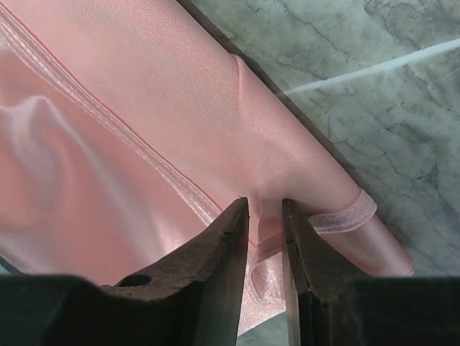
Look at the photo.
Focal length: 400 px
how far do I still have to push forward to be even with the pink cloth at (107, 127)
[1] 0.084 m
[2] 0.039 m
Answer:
2
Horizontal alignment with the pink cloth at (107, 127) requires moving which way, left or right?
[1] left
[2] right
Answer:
1
